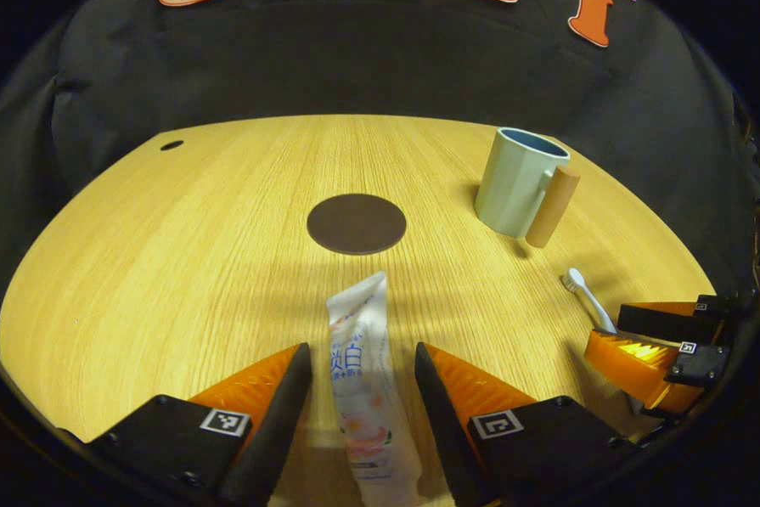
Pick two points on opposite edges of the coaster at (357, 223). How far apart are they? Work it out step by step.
Physical span ≈ 9.5 cm
Opposite edges: (306, 224), (406, 224)
Apparent span = 406 - 306 = 100 px
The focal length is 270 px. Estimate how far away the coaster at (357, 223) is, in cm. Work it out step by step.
Depth = focal length × physical span / apparent span = 270 × 9.5 / 100 = 25.6 cm
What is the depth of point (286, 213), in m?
0.273
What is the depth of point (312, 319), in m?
0.176
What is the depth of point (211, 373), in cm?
13.5
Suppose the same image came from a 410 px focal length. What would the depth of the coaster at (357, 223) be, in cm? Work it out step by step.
Depth = focal length × physical span / apparent span = 410 × 9.5 / 100 = 39.0 cm
